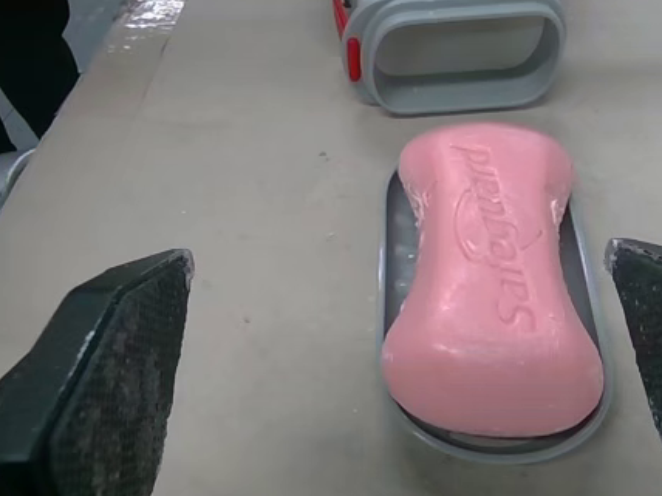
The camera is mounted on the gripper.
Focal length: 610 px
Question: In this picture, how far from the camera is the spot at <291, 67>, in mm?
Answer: 226 millimetres

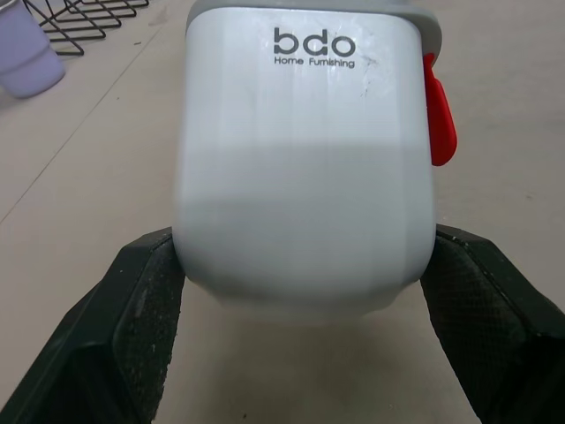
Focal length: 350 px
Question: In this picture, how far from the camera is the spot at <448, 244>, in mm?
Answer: 81 millimetres

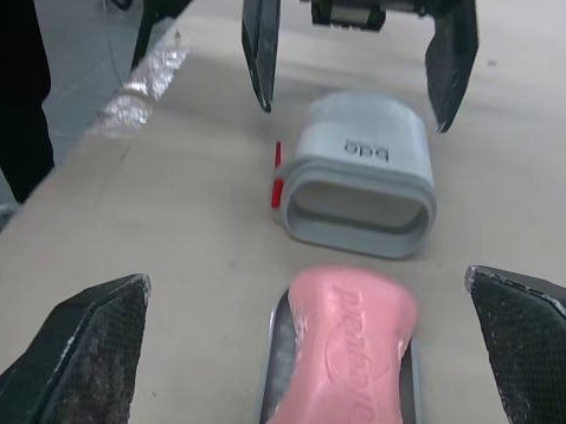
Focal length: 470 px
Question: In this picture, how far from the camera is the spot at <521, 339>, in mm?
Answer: 79 millimetres

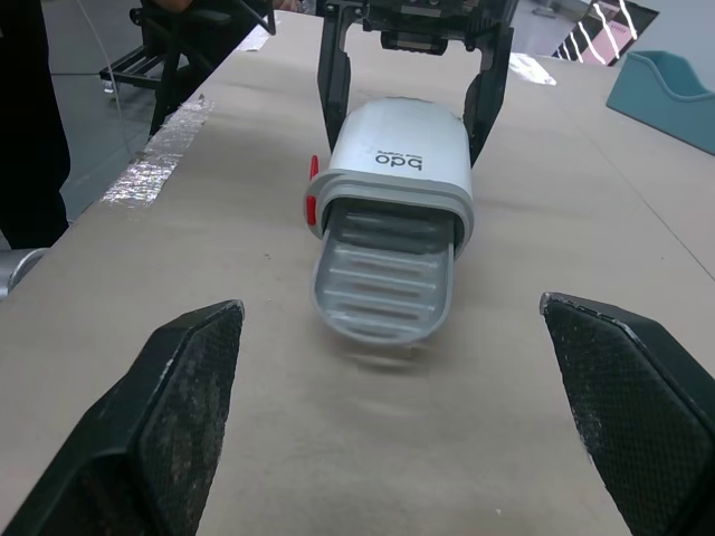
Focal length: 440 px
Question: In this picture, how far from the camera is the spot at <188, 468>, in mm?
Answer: 68 millimetres

